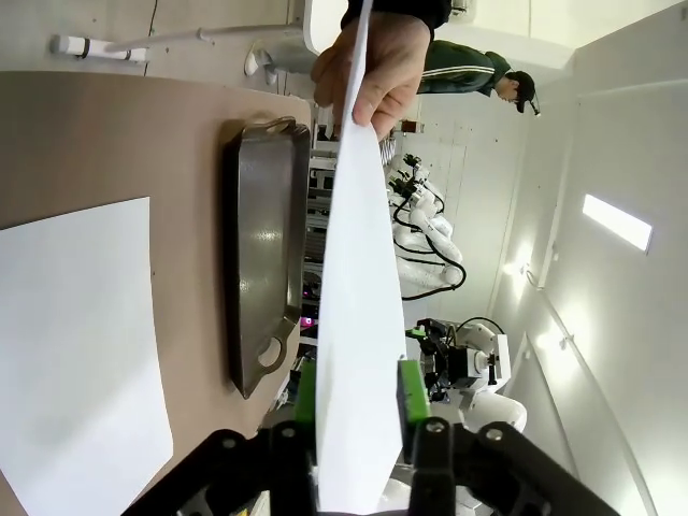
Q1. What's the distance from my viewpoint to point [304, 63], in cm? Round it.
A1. Maybe 247 centimetres.

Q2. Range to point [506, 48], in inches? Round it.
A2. About 112 inches from the camera.

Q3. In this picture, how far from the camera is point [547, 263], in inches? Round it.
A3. It's roughly 131 inches from the lens.

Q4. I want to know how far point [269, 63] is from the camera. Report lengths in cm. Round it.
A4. Close to 239 centimetres.

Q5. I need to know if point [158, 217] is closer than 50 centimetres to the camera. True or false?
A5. True

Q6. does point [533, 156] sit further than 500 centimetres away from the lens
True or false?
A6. False

